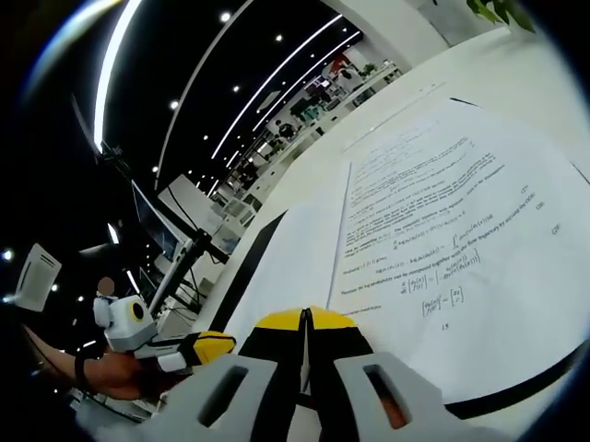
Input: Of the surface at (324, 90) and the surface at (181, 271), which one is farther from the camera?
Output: the surface at (324, 90)
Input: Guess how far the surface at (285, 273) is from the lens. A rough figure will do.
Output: 21 cm
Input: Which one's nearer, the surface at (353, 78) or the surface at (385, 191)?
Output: the surface at (385, 191)
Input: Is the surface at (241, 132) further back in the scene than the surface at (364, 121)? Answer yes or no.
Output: yes
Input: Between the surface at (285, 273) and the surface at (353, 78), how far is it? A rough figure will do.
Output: 460 cm
